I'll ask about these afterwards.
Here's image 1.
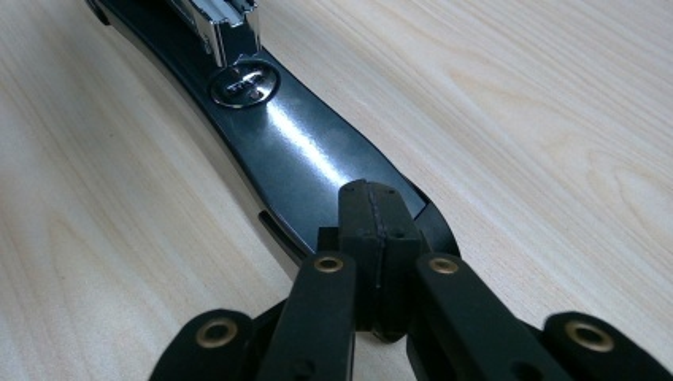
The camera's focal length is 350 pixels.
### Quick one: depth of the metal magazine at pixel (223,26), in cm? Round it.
11 centimetres

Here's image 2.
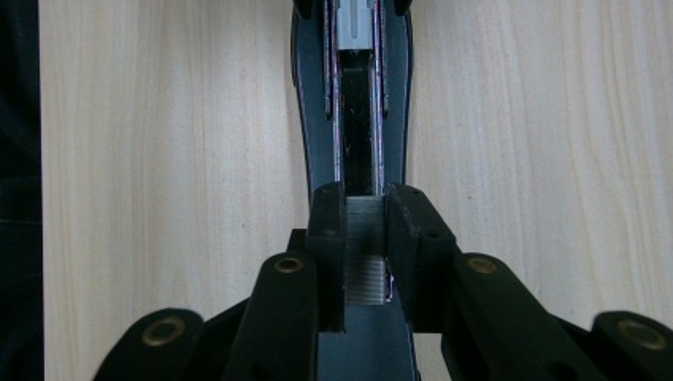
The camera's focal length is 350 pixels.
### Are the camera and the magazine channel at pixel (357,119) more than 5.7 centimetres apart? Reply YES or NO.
YES

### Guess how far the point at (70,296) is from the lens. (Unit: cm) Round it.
16 centimetres

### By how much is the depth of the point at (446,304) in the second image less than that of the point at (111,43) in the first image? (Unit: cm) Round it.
9 centimetres

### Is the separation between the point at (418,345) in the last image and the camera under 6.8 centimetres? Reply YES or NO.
NO

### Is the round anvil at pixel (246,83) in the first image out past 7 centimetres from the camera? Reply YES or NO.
YES

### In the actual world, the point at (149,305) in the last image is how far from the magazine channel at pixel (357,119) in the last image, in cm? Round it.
13 centimetres

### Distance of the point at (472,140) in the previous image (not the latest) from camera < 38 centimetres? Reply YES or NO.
YES

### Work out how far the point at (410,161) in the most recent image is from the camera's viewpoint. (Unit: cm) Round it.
16 centimetres

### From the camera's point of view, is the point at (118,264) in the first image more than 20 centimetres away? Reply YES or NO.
NO

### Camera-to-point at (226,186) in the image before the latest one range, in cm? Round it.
13 centimetres

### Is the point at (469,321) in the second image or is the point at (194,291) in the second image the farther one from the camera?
the point at (194,291) in the second image

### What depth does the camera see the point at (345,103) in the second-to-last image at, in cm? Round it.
16 centimetres

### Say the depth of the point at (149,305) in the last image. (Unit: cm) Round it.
16 centimetres

